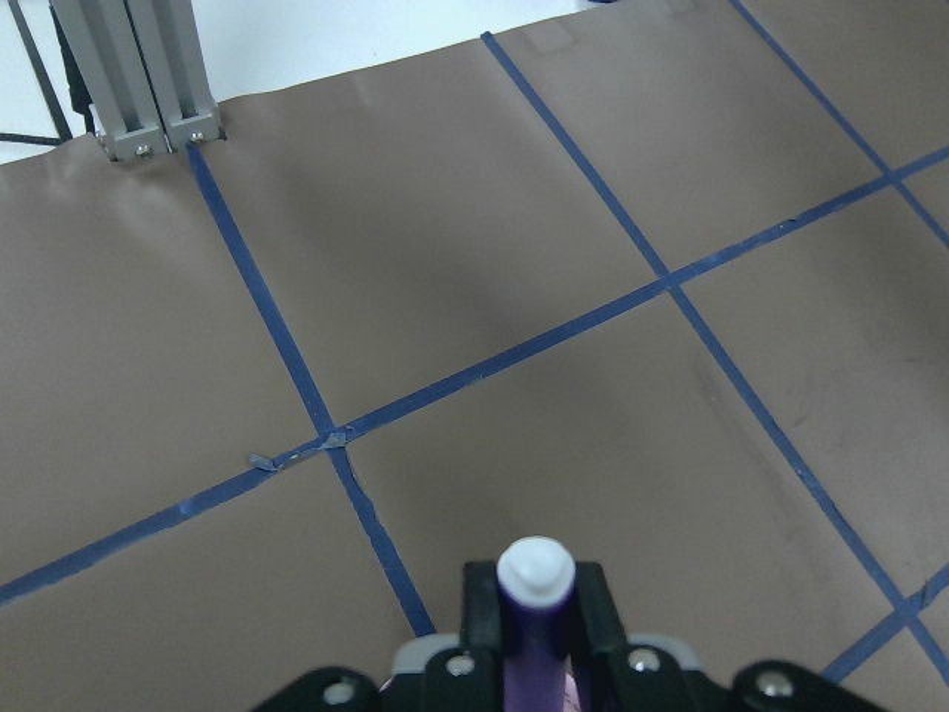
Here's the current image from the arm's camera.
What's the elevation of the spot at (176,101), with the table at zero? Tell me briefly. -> It's 3.3 cm up.
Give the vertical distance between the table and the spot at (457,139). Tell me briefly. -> It's 0.0 cm up.
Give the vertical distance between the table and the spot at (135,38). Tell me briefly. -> It's 7.5 cm up.
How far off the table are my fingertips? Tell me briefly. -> The tips are 20.0 cm up.
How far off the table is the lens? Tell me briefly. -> It's 36.4 cm up.
